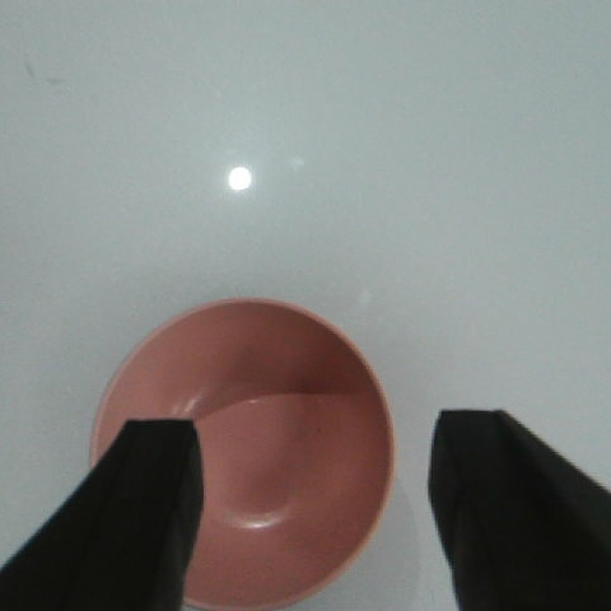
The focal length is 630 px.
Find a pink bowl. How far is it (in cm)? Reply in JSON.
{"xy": [283, 400], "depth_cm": 32.5}
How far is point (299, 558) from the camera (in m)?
0.276
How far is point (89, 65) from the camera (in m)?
0.417
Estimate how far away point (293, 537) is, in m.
0.288
